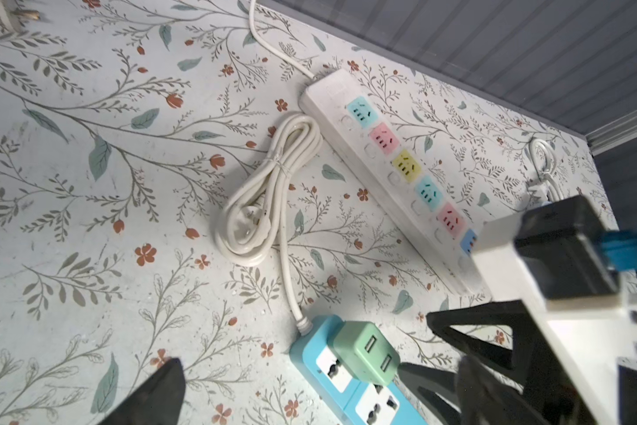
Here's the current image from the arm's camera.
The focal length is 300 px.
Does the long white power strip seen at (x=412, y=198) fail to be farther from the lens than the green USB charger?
no
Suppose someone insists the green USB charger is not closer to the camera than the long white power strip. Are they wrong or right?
wrong
